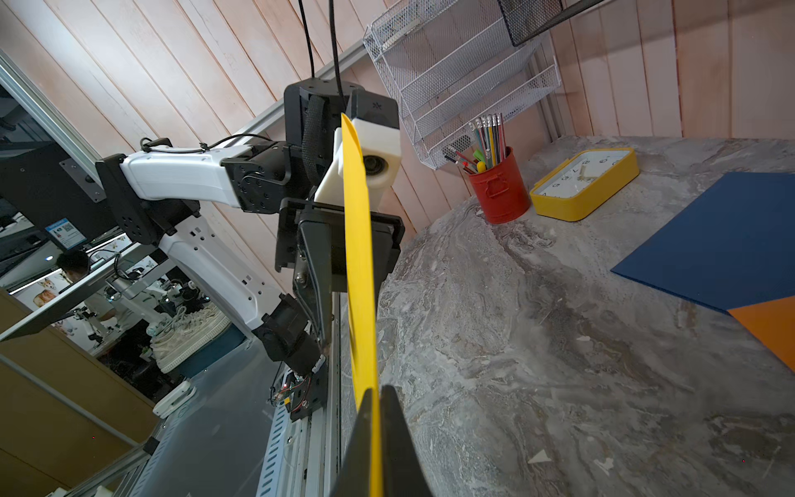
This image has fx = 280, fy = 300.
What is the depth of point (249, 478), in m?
0.434
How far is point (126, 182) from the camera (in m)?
0.366
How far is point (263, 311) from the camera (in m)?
0.461
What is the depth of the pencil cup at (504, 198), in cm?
55.5
